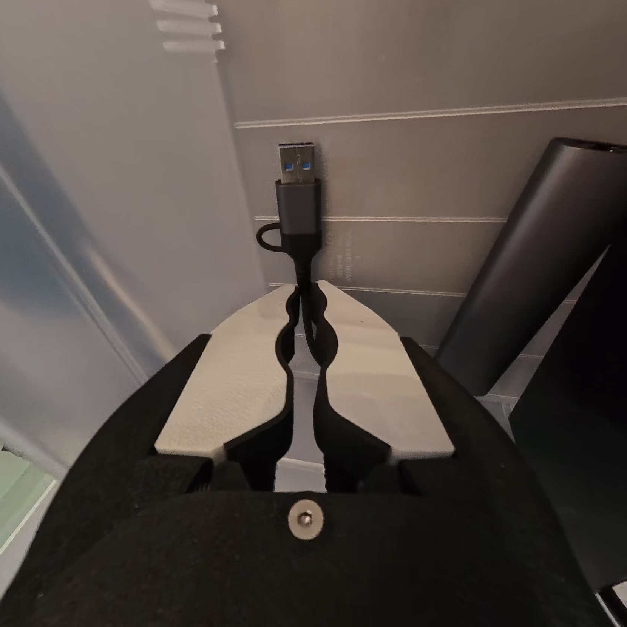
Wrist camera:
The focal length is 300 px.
1. I want the one farther from the camera, point column 92, row 386 or the dark grey hub located at column 528, row 269.
Point column 92, row 386
2. I'm trying to figure out if point column 155, row 337 or point column 142, row 132 is closer to the camera. Which?
Point column 142, row 132
3. What depth would a depth sensor at the camera report for the grey USB plug located at column 297, row 187?
Approx. 0.102 meters
4. In the actual world, the dark grey hub located at column 528, row 269 is how far from the grey USB plug located at column 297, row 187?
Approx. 0.082 meters
5. Which one is closer to the lens, point column 543, row 202 or point column 357, row 216, in this image?
Point column 543, row 202
6. What is the depth value of point column 153, row 104?
Approx. 0.108 meters
7. What's the depth of point column 52, row 82 in this frame?
Approx. 0.109 meters
8. How far is it from point column 142, row 132 over to point column 357, row 216?
Approx. 0.090 meters
